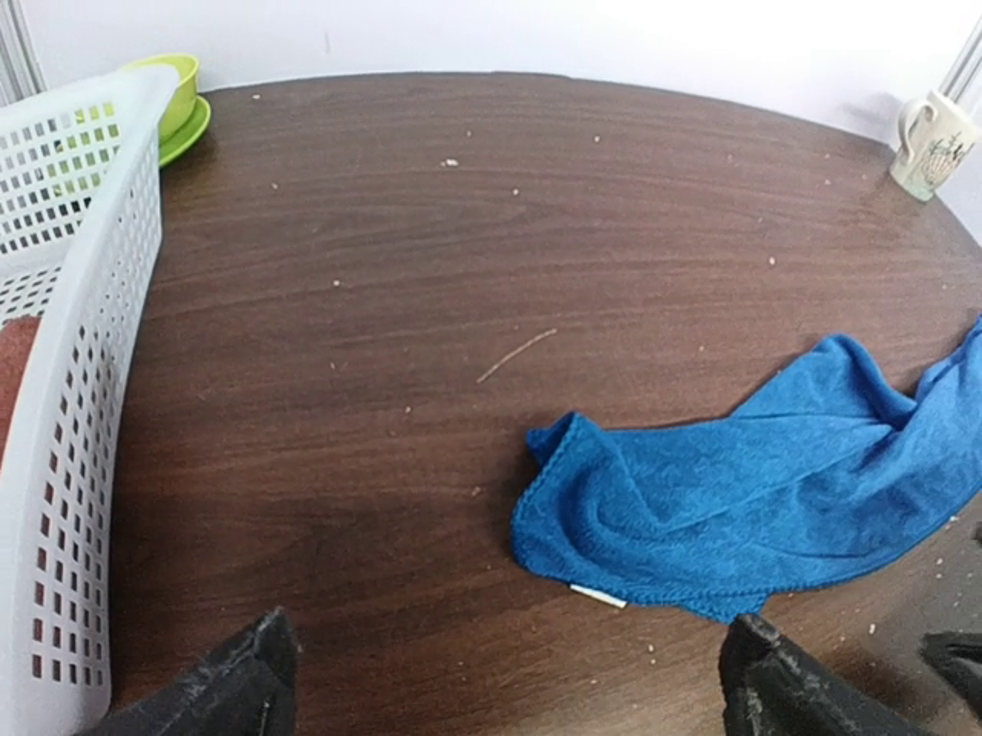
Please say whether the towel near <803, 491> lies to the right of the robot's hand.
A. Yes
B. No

A.

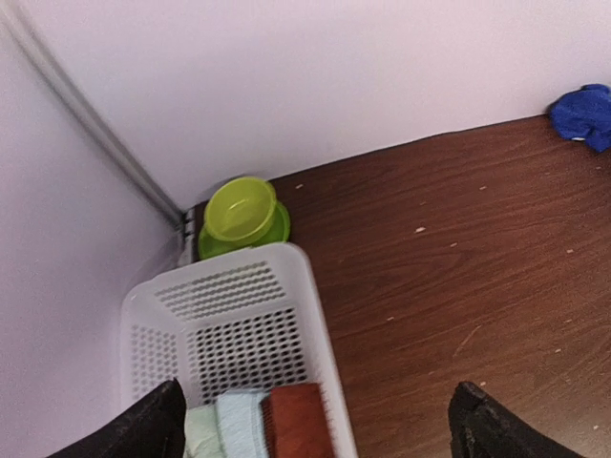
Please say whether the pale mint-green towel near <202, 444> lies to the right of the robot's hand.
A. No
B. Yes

A.

